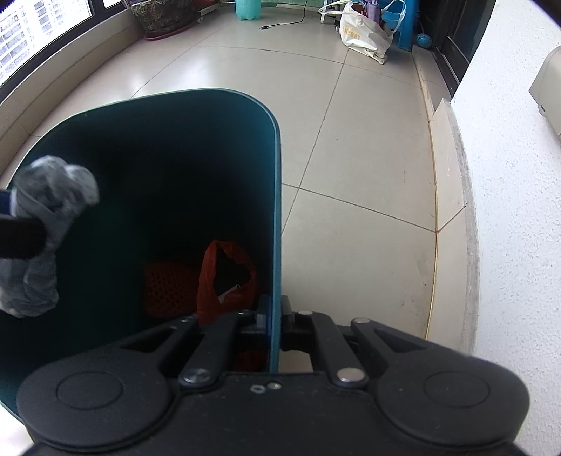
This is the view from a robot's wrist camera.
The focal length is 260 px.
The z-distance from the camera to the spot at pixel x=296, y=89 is 60.6 cm.
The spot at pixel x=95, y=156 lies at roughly 17.5 cm from the camera.
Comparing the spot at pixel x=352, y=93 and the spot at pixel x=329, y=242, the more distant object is the spot at pixel x=352, y=93.
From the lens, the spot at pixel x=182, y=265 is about 33.9 cm away.
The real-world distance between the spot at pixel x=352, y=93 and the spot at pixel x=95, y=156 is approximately 65.5 cm.
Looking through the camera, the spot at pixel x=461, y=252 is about 32.0 cm away.
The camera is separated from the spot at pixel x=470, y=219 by 32.3 cm.
